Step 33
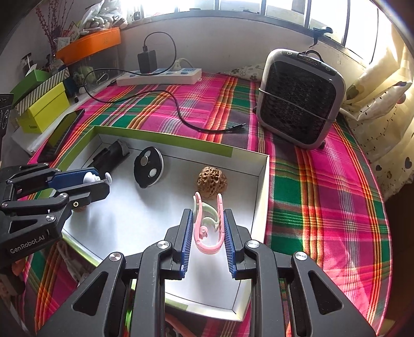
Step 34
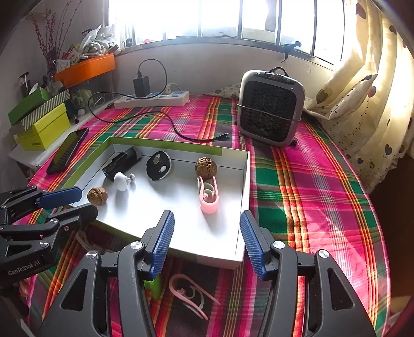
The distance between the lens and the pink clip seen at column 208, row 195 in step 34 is 19 centimetres.
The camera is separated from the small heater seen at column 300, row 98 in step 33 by 16 centimetres.
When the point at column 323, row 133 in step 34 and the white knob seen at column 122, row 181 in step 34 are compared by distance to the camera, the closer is the white knob seen at column 122, row 181 in step 34.
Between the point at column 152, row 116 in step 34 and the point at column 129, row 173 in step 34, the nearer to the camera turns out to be the point at column 129, row 173 in step 34.
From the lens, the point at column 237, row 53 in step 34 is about 42 centimetres away.
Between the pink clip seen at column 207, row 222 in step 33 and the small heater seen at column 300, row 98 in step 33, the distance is 19 centimetres.
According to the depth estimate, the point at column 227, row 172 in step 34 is 23 centimetres from the camera.
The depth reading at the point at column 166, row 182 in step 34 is 21 centimetres.
